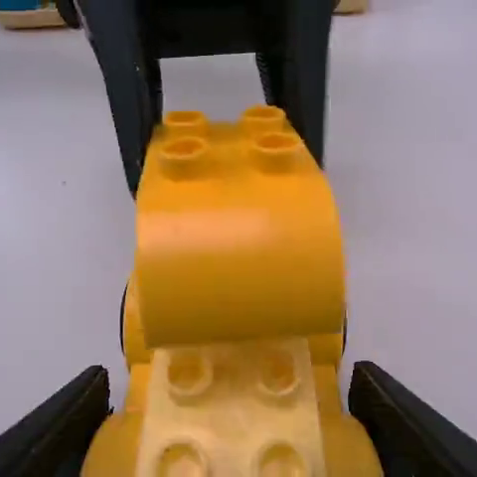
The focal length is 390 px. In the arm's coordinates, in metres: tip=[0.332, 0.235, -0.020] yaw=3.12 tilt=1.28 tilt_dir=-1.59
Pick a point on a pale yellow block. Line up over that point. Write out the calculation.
Pale yellow block: at (230, 402)
Spot straight below the gripper: (233, 385)
Error right in the picture ≈ -0.001 m
Error up in the picture ≈ -0.018 m
Picture right, in the arm's axes = (cos(yaw), sin(yaw)) = (cos(3.12), sin(3.12)) = (-1.000, 0.022)
Picture up, in the arm's axes = (-sin(yaw), cos(yaw)) = (-0.022, -1.000)
Move = error right * picture right + error up * picture up = -0.001 * (-1.000, 0.022) + (-0.018) * (-0.022, -1.000) = (0.001, 0.018) m
Target = tip + move = (0.332, 0.235) + (0.001, 0.018) = (0.333, 0.253) m
Length of the move = sqrt(0.001^2 + 0.018^2) = 0.018 m
Lined up to begin with (within 0.02 m)? 0.018 < 0.02, so yes
